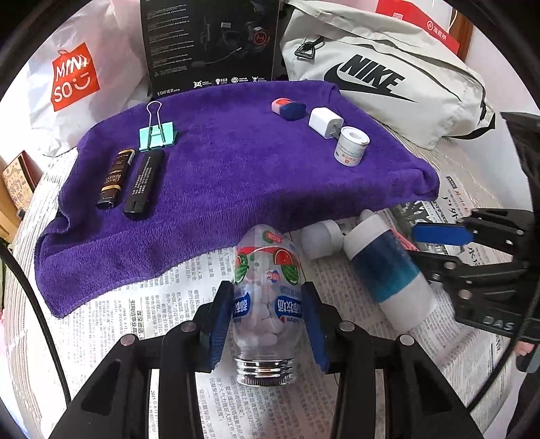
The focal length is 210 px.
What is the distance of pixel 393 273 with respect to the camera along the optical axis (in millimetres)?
103

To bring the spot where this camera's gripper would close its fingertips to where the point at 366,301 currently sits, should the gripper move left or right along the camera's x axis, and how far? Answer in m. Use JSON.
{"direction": "right", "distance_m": 0.069}

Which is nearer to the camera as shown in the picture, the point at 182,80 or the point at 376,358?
the point at 376,358

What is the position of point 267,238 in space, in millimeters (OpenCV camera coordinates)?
(0, 2, 106)

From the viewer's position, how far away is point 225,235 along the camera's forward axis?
0.409 ft

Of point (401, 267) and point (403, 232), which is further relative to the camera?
point (403, 232)

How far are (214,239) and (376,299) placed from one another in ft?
0.356

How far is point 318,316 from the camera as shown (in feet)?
0.273

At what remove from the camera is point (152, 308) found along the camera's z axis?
115 mm

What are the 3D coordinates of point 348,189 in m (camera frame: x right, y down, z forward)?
(0.055, -0.030, 0.130)

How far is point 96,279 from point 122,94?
0.286 m

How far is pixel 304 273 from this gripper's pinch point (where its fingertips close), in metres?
0.028

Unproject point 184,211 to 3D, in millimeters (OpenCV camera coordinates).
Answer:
(-62, -17, 148)

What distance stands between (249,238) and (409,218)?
0.523ft

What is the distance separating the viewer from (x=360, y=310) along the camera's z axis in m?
0.123

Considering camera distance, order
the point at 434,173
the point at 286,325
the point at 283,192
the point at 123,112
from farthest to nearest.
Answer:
the point at 123,112 > the point at 434,173 > the point at 283,192 > the point at 286,325

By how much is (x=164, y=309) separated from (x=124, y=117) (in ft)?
0.784

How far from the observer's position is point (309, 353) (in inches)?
4.25

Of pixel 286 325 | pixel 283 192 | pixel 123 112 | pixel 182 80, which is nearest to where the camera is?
pixel 286 325

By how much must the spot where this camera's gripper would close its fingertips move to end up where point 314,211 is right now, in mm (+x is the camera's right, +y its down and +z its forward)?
(32, -50, 5)

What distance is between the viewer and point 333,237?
0.126 meters

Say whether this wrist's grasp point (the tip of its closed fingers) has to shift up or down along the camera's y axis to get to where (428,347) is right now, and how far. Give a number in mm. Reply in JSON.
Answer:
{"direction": "down", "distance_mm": 50}

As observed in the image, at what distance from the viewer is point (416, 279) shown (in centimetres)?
9.9

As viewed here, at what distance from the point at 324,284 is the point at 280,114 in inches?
7.93

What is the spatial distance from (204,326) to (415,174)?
196 mm

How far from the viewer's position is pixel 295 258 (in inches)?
4.36

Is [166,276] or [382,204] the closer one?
[166,276]
